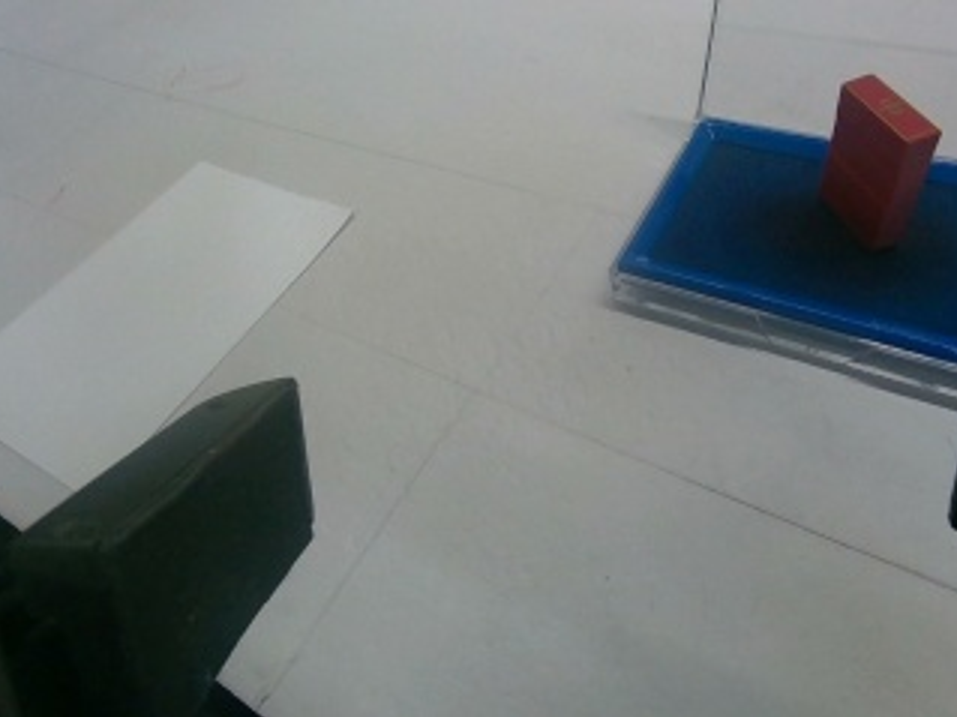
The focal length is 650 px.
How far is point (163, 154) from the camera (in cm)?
33.0
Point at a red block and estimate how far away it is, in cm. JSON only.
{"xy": [886, 139], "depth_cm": 18.2}
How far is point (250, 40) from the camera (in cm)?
38.7
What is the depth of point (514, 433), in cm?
20.8
